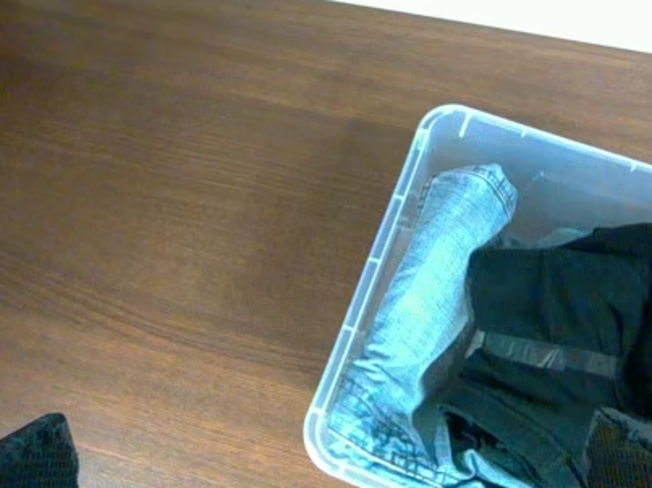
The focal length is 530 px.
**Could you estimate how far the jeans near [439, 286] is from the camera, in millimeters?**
Around 364 millimeters

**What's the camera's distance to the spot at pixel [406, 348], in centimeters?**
Around 35.4 centimeters

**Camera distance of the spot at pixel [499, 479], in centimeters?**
Around 32.4 centimeters

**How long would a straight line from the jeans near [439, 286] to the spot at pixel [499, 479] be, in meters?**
Around 0.128 meters

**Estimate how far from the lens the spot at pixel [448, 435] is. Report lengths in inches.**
Around 13.5 inches

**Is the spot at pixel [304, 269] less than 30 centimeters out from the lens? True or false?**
False

